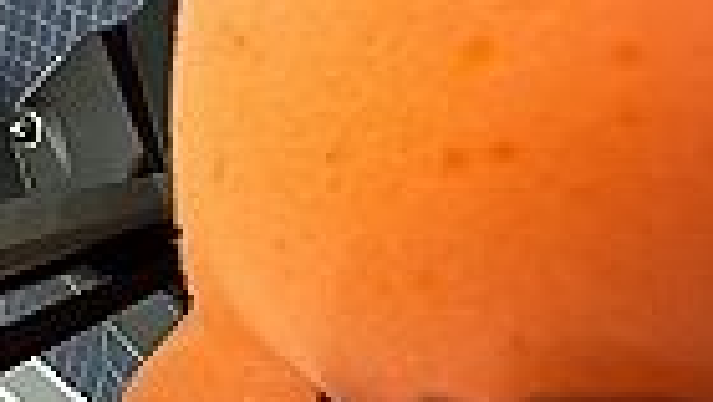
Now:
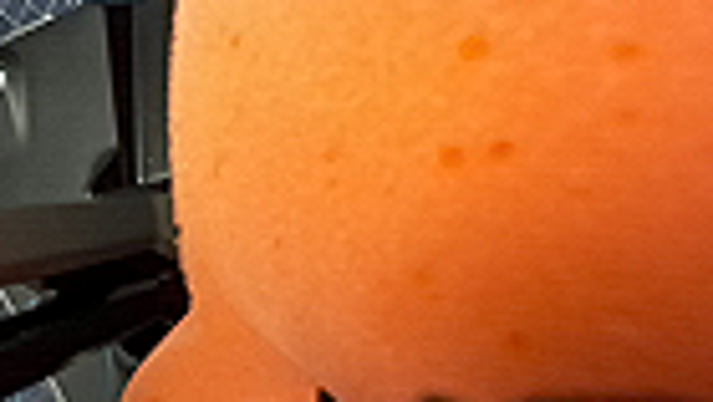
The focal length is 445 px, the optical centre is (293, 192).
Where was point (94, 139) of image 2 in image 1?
[124, 154]
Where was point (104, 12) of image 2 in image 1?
[101, 39]
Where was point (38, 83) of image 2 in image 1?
[67, 117]
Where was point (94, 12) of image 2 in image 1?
[94, 41]
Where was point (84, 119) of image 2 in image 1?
[111, 136]
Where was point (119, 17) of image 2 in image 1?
[115, 39]
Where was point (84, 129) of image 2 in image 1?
[113, 145]
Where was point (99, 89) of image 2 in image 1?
[116, 106]
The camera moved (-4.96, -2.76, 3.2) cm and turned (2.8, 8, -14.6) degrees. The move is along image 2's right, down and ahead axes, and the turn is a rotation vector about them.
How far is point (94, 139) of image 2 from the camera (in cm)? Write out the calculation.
Match in image 1: (124, 154)
Lens distortion: small
Corrected for the turn = (124, 154) rotated by (-2.8, -8, 14.6) degrees = (64, 122)
Parallax in x = 64 − 94 = -30 px
Pixels from centre = 64 − 293 = -229 px
Depth = (focal length × move right − pixels from centre × move ahead) ÷ parallax = (445 × (-4.96) − (-229) × 3.2) ÷ (-30) = (-2207.2 − (-732.8)) ÷ (-30) = -1474.4 ÷ (-30) = 49.1 cm
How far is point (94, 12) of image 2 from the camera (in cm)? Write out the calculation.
Match in image 1: (94, 41)
Lens distortion: small
Corrected for the turn = (94, 41) rotated by (-2.8, -8, 14.6) degrees = (65, 0)
Parallax in x = 65 − 94 = -29 px
Pixels from centre = 65 − 293 = -228 px
Depth = (focal length × move right − pixels from centre × move ahead) ÷ parallax = (445 × (-4.96) − (-228) × 3.2) ÷ (-29) = (-2207.2 − (-729.6)) ÷ (-29) = -1477.6 ÷ (-29) = 51.0 cm
